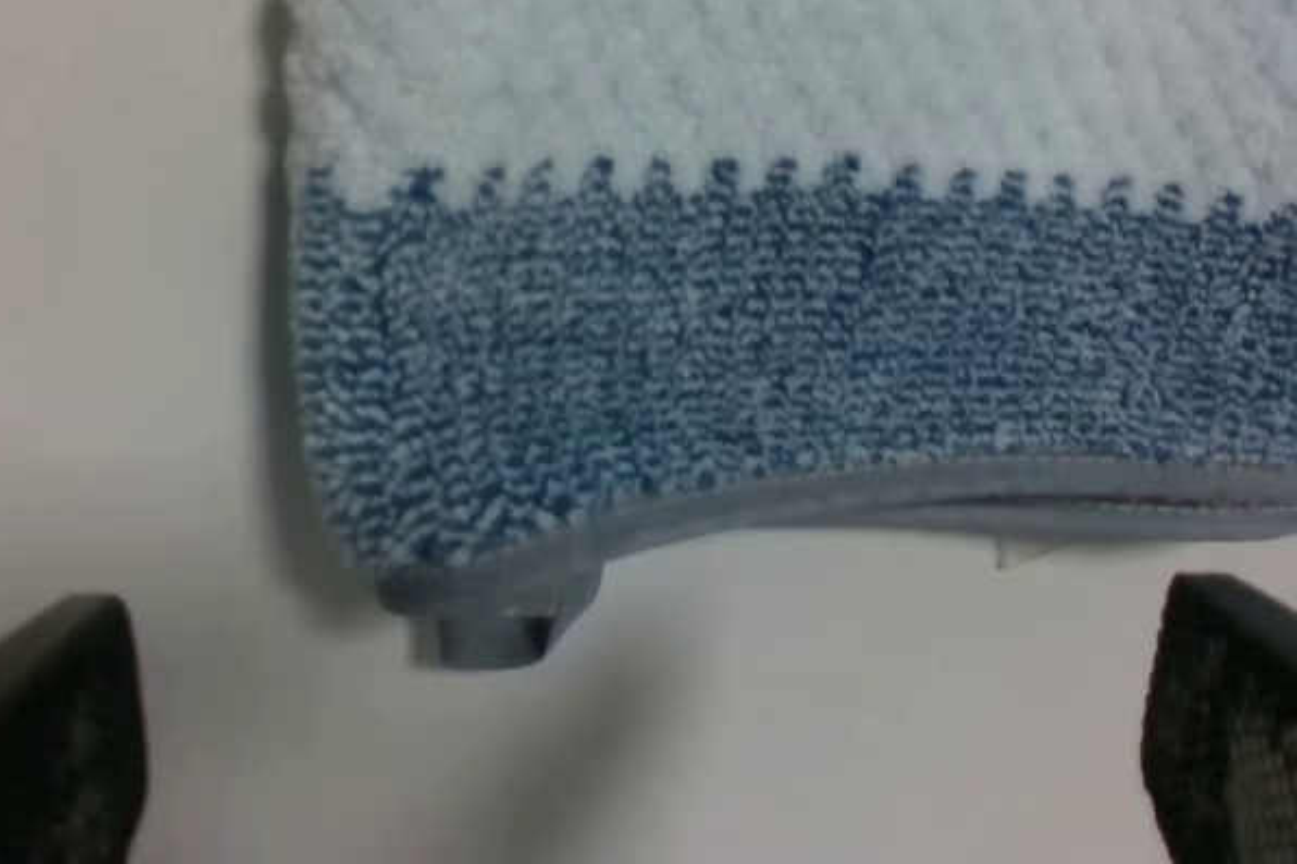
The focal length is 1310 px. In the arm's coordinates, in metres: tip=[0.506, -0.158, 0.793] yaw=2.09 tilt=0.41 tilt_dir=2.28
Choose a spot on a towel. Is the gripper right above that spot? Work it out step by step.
Towel: pixel (762, 173)
Going straight down, the gripper lands at: (511, 530)
Gap right in the image ≈ 0.038 m
Gap up in the image ≈ 0.037 m
Image right, in the arm's axes = (cos(yaw), sin(yaw)) = (cos(2.09), sin(2.09)) = (-0.496, 0.868)
Image up, in the arm's axes = (-sin(yaw), cos(yaw)) = (-0.868, -0.496)
Move = gap right × image right + gap up × image up = 0.038 × (-0.496, 0.868) + 0.037 × (-0.868, -0.496) = (-0.051, 0.015) m
New position = tip + move = (0.506, -0.158) + (-0.051, 0.015) = (0.455, -0.143) m
Length of the move = √((-0.051)² + 0.015²) = 0.053 m
Lined up (within 0.02 m)? 0.053 ≥ 0.02, so no
